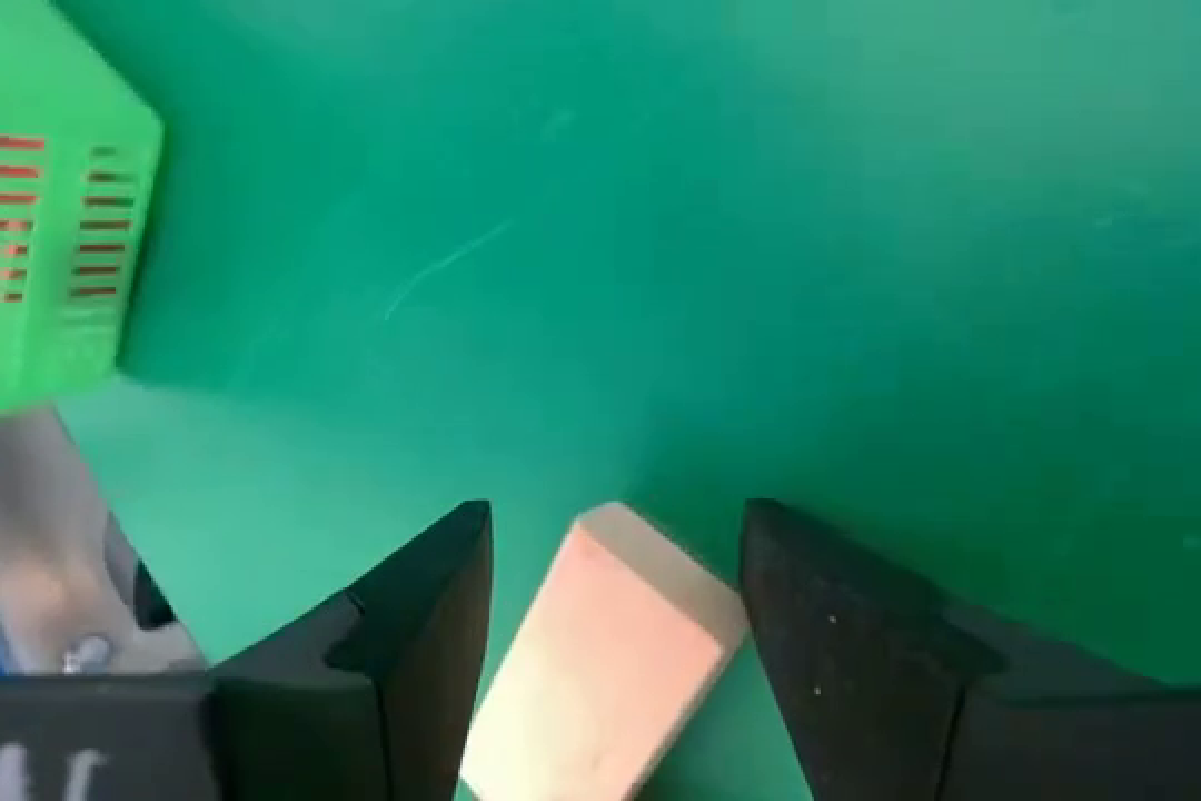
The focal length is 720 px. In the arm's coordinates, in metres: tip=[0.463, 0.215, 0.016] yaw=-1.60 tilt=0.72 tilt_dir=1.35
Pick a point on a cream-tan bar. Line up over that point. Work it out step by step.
Cream-tan bar: at (610, 655)
Where the gripper would land: (678, 495)
Error right in the image ~ 0.000 m
Error up in the image ~ -0.023 m
Image right, in the arm's axes = (cos(yaw), sin(yaw)) = (cos(-1.60), sin(-1.60)) = (-0.029, -1.000)
Image up, in the arm's axes = (-sin(yaw), cos(yaw)) = (1.000, -0.029)
Move = error right * image right + error up * image up = 0.000 * (-0.029, -1.000) + (-0.023) * (1.000, -0.029) = (-0.023, 0.001) m
Goal = tip + move = (0.463, 0.215) + (-0.023, 0.001) = (0.440, 0.216) m
Distance to move = sqrt((-0.023)**2 + 0.001**2) = 0.023 m
Lined up before the move (within 0.02 m)? 0.023 >= 0.02, so no
